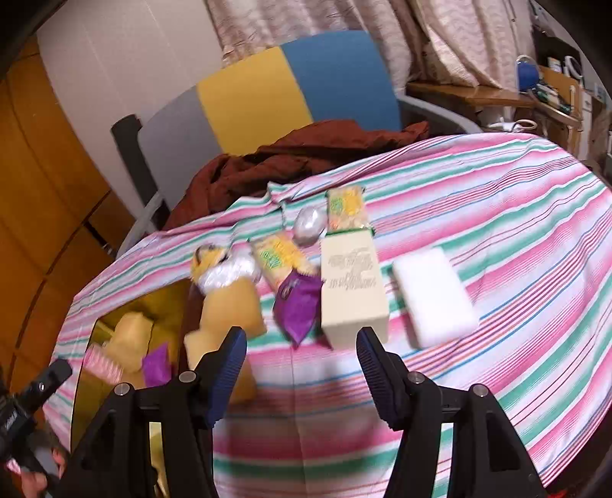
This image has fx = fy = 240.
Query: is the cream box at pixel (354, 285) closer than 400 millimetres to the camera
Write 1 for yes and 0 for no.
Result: 1
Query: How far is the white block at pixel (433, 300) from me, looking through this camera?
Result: 177 millimetres
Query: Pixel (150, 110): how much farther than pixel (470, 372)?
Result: 686 millimetres
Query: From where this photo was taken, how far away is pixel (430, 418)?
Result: 53 millimetres
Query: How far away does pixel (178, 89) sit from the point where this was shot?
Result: 790 millimetres
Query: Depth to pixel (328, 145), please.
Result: 465 millimetres
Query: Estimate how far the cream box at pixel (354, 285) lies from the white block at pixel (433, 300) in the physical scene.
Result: 74 millimetres
